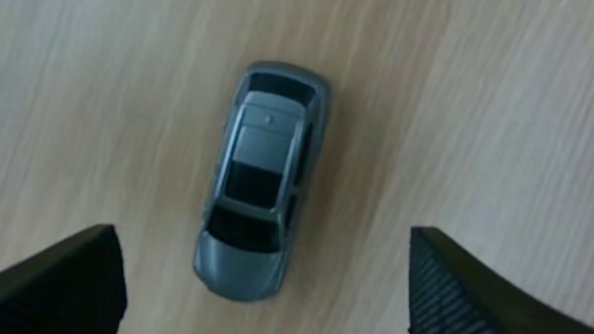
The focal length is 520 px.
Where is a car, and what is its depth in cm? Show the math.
Pixel: (258, 181)
Edge pixels: (227, 299), (292, 66)
Size in pixels = sqrt((292 - 227)^2 + (299 - 66)^2) = 242 px
Real size: about 6.8 cm
Depth = focal length * real size / size in pixels = 520 * 6.8 / 242 = 14.6 cm
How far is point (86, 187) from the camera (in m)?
0.157
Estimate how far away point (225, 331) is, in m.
0.161
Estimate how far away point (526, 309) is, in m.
0.077
